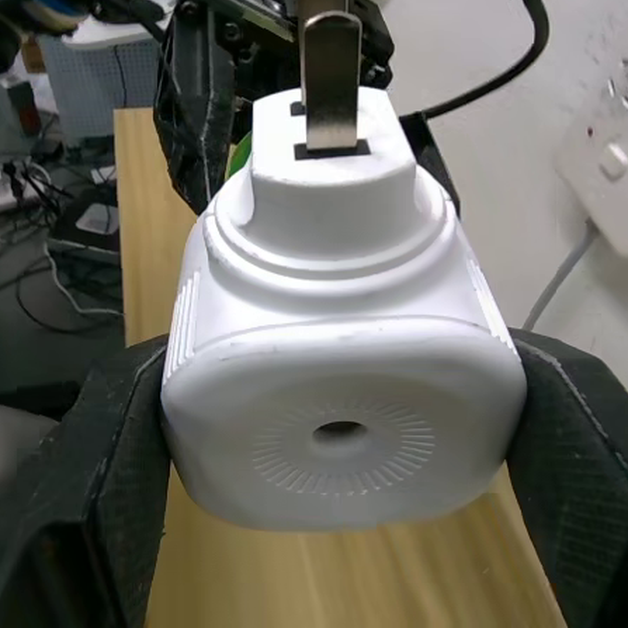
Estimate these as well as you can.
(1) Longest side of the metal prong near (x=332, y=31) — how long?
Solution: 17 mm
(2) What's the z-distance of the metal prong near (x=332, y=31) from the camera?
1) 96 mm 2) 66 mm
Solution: 2
